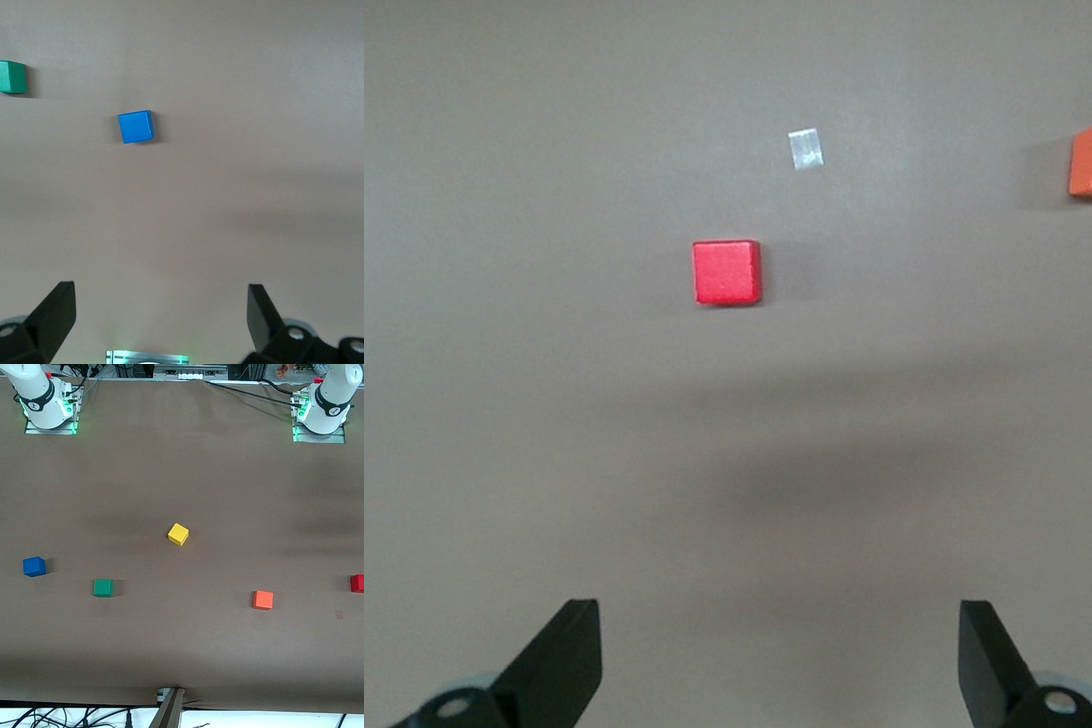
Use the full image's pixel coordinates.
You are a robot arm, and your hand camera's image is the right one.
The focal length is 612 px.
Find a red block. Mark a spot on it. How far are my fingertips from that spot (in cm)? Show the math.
Where the fingertips would meet: pixel (782, 615), depth: about 16.4 cm
Red block: pixel (725, 271), depth: about 48.8 cm
Forward = object depth - fingertip depth = 48.8 - 16.4 = 32.4 cm
Right of the fingertips: about -6.5 cm
Down from the fingertips: about -15.3 cm
Total distance = sqrt(forward^2 + right^2 + down^2) = sqrt(32.4^2 + (-6.5)^2 + (-15.3)^2) = 36.4 cm
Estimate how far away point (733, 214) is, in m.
0.526
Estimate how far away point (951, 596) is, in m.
0.602
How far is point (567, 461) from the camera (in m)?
0.573
